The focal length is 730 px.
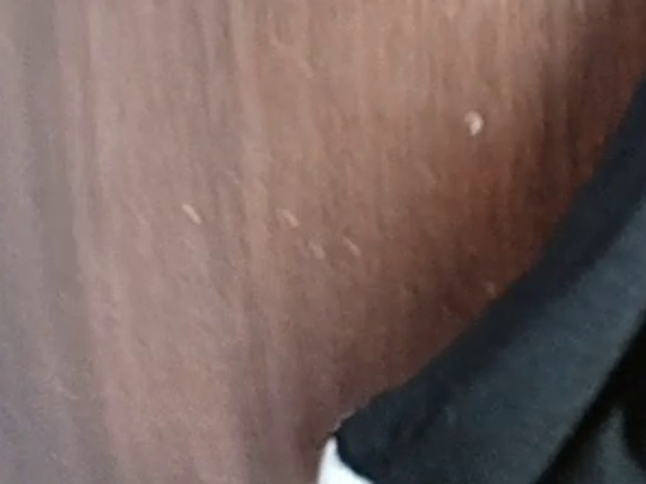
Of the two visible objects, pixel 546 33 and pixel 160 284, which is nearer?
pixel 546 33

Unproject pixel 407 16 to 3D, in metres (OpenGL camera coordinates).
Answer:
(0.011, 0.031, -0.097)

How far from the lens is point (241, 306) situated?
0.112 metres

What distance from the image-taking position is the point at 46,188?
0.116m

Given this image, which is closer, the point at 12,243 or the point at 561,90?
the point at 561,90

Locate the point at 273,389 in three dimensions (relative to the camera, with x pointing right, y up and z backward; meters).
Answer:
(-0.008, -0.023, -0.113)

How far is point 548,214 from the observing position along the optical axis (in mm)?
98

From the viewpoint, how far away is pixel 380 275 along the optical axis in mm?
106

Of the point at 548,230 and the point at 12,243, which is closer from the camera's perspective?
the point at 548,230

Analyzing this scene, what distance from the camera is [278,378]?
0.370 ft

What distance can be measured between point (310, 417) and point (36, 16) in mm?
78

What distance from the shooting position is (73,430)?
12.5cm

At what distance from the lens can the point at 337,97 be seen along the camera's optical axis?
4.02 inches

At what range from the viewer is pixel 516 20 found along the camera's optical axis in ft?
0.309

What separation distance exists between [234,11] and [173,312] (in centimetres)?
4.7

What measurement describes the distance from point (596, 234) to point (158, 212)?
0.214ft

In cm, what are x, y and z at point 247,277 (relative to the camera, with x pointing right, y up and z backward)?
(-1.1, -0.5, -11.1)

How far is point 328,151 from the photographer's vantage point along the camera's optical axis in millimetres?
104

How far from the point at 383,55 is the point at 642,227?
4.3 cm

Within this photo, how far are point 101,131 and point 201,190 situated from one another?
0.019m

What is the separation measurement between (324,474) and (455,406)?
2.2 centimetres
